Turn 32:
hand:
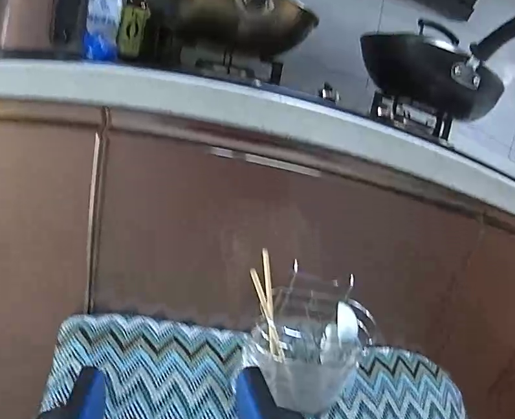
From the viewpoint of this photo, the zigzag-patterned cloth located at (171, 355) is 19.0 inches away.
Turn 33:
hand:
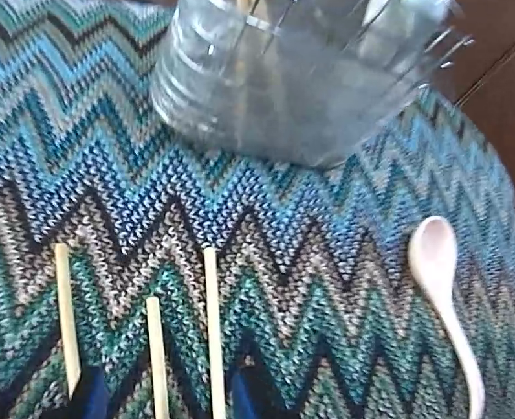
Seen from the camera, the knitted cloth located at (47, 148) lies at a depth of 7.2 inches.
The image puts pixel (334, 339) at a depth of 7.9 inches.
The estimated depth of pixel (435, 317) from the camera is 9.7 inches.
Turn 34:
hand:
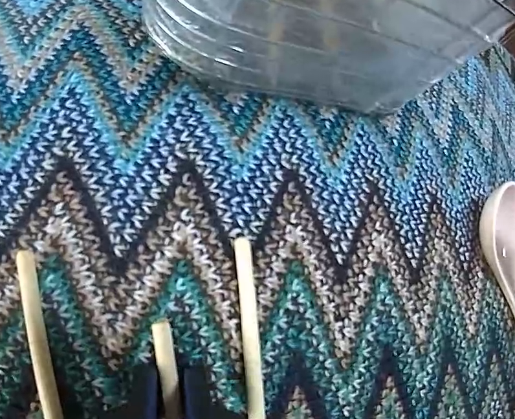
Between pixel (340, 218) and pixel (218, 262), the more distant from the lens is pixel (340, 218).
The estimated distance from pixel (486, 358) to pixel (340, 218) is 4.5 inches.
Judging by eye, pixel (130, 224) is 4.8 inches from the camera.
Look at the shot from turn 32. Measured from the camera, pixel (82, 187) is 18.4 inches away.
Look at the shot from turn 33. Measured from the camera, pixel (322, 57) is 6.8 inches away.
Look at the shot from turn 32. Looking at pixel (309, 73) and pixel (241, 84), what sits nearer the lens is pixel (241, 84).
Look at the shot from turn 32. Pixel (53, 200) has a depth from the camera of 18.3 inches.
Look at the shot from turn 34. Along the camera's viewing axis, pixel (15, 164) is 4.5 inches out.
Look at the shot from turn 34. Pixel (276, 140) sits 6.2 inches from the camera.
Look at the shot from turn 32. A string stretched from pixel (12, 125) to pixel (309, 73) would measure 30.6 inches.
